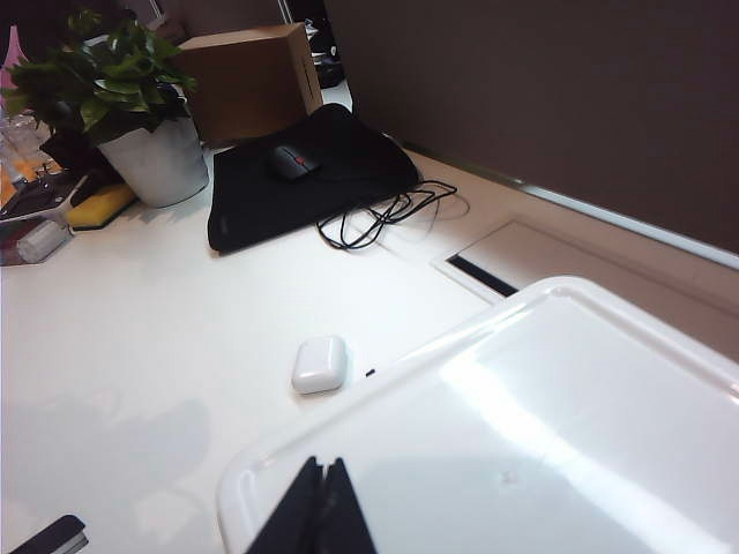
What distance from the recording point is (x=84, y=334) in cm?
60.4

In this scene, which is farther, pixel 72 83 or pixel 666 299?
pixel 72 83

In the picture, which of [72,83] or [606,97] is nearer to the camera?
[606,97]

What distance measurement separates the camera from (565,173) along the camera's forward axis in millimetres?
517

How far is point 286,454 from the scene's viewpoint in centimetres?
19.0

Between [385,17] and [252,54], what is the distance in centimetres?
34.3

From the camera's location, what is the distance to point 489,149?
596mm

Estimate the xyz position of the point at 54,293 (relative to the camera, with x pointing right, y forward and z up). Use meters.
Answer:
(-0.431, 0.708, -0.025)

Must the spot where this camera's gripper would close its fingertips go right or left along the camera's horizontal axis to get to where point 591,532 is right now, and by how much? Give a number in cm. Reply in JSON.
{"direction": "right", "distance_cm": 6.7}

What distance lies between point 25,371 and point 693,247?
0.68 m

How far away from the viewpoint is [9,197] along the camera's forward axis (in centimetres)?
101.2

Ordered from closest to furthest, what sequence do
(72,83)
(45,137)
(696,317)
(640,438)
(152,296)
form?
(640,438) → (696,317) → (152,296) → (72,83) → (45,137)

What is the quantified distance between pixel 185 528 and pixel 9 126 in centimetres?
107.3

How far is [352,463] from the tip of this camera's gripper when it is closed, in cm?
8.8

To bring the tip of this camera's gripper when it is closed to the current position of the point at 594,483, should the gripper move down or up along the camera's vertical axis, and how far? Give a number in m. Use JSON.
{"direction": "down", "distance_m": 0.023}

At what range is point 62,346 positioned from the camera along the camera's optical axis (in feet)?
1.94

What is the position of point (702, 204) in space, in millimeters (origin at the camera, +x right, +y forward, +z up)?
(253, 409, 55)

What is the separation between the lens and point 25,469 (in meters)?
0.45

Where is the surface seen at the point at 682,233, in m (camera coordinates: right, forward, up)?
(0.256, 0.441, 0.035)

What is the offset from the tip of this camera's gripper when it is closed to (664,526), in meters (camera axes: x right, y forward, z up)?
(0.084, 0.041, -0.028)

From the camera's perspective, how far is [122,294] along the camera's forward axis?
2.147ft

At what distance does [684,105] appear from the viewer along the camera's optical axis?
371 millimetres

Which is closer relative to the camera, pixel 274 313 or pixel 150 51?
pixel 274 313

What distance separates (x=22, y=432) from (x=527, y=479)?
50.8cm

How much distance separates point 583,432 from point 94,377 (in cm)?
50.6

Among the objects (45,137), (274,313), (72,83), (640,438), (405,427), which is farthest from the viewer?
(45,137)

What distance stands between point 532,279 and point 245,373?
27.4 cm
